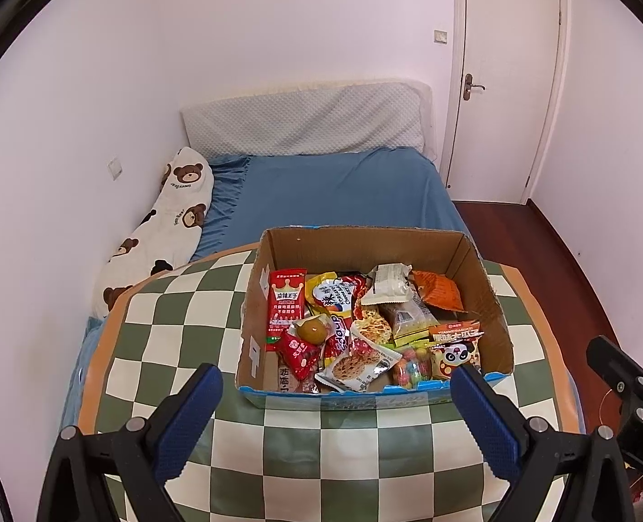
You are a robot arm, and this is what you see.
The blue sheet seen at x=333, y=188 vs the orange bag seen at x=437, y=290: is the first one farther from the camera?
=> Yes.
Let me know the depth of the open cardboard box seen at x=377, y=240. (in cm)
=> Seen from the camera, the open cardboard box seen at x=377, y=240 lies at a depth of 44.5 centimetres.
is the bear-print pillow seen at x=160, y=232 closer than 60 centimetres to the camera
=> No.
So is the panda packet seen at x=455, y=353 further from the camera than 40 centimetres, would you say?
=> No.
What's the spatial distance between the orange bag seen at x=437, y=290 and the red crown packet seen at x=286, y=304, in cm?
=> Measured in 3D, the distance from the orange bag seen at x=437, y=290 to the red crown packet seen at x=286, y=304 is 23.6 centimetres.
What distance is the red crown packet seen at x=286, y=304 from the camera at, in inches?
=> The distance between the lens and the red crown packet seen at x=286, y=304 is 17.0 inches.
